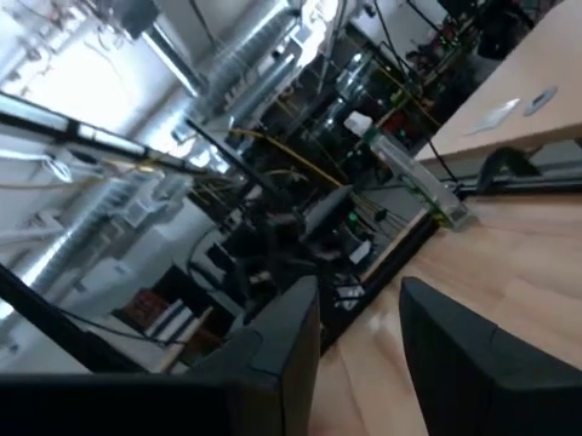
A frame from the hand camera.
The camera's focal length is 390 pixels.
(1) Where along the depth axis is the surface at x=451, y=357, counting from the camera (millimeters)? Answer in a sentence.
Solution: The depth of the surface at x=451, y=357 is 67 mm.
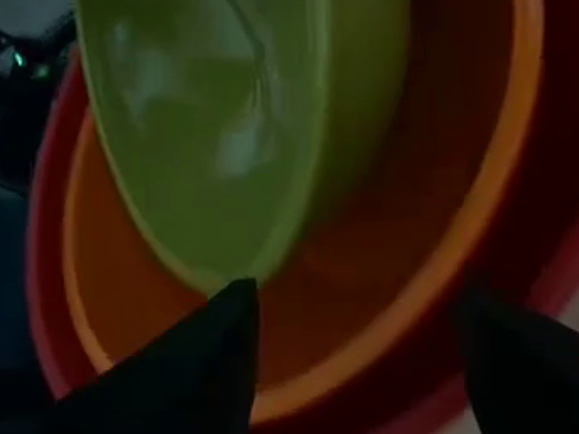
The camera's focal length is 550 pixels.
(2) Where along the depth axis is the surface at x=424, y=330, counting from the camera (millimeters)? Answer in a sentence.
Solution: The depth of the surface at x=424, y=330 is 122 mm.
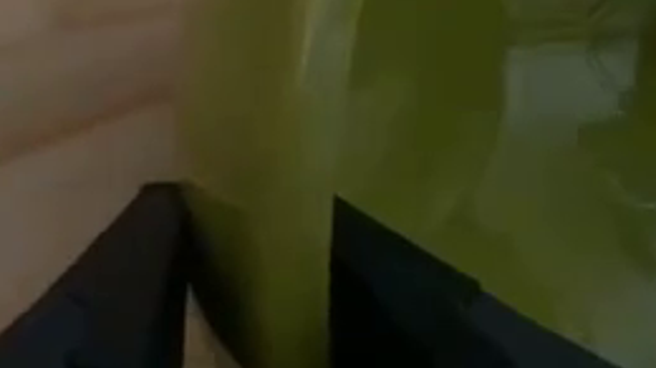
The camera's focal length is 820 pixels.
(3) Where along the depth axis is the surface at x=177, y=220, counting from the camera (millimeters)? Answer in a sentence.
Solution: The depth of the surface at x=177, y=220 is 95 mm.
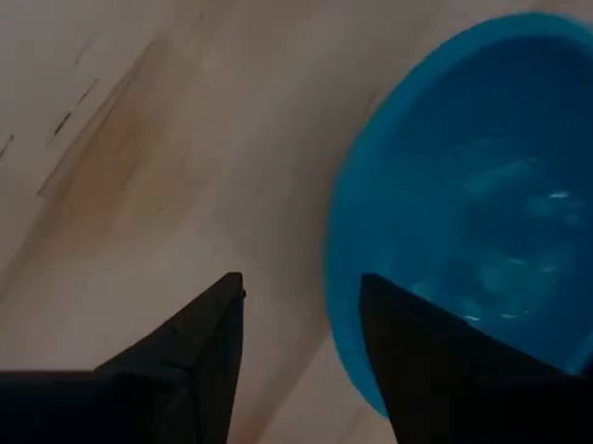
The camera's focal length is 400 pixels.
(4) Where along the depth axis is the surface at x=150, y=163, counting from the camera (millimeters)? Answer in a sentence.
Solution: The depth of the surface at x=150, y=163 is 153 mm.
